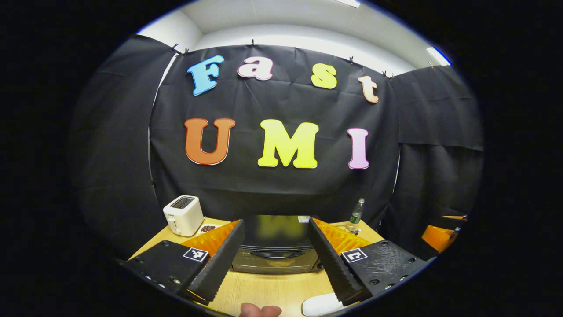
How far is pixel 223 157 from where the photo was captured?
68.4 centimetres

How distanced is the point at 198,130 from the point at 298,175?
0.615m

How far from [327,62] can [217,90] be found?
2.527 ft

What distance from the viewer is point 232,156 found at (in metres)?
0.689

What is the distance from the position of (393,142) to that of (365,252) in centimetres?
103.7

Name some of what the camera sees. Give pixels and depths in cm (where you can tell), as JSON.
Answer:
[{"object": "table", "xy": [264, 290]}, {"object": "electric oven", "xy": [276, 248], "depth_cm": 27.8}, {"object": "bottle", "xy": [356, 215], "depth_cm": 55.9}, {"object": "white toaster", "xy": [183, 215], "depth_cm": 41.5}]

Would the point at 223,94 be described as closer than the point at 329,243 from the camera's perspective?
No

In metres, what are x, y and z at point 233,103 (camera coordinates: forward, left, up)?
(0.662, 0.251, 0.362)

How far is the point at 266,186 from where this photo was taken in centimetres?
72.6

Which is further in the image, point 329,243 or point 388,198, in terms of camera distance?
point 388,198

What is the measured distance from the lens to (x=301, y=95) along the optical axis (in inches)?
28.15

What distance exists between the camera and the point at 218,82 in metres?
0.630

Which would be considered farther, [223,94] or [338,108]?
[338,108]

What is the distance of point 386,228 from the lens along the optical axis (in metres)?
0.736

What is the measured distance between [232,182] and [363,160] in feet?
2.559

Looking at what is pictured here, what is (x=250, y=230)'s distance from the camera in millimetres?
352

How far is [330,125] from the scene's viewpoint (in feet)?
2.464

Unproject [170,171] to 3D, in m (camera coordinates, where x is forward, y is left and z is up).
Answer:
(0.629, 0.631, -0.054)
